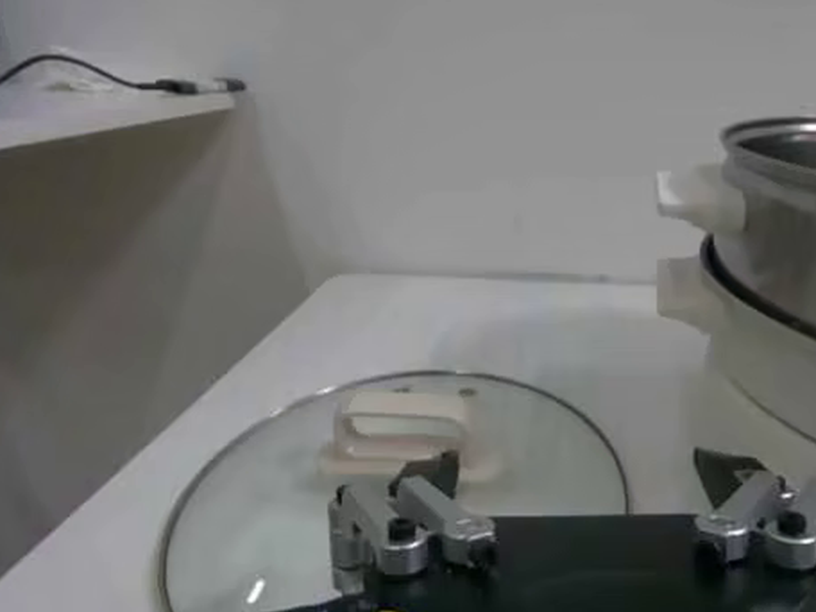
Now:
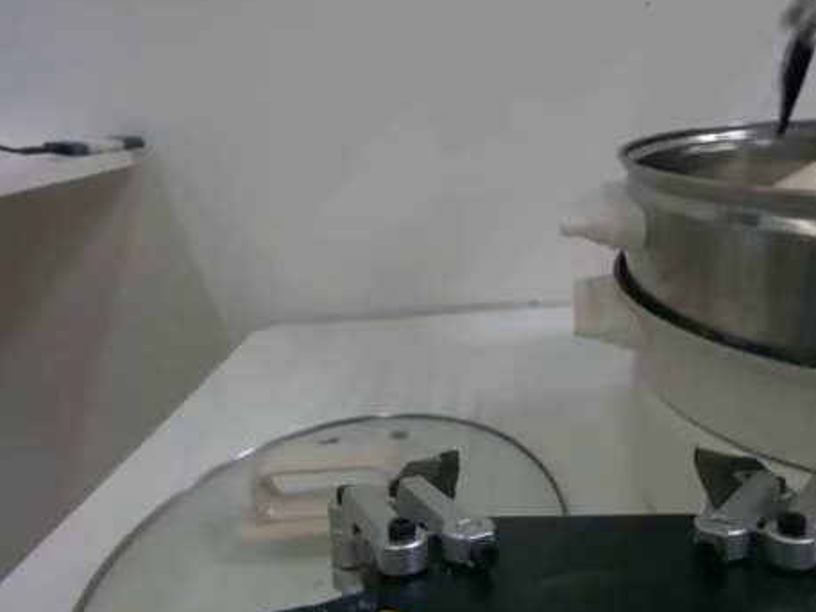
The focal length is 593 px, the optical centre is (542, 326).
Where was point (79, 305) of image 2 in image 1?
[177, 238]
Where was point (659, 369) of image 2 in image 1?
[737, 356]
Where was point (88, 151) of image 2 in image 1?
[196, 90]
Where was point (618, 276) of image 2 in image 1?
[705, 259]
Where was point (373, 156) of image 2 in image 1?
[460, 116]
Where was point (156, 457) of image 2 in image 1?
[241, 387]
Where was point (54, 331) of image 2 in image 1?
[153, 261]
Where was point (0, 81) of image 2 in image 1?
[125, 22]
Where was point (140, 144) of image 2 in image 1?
[241, 87]
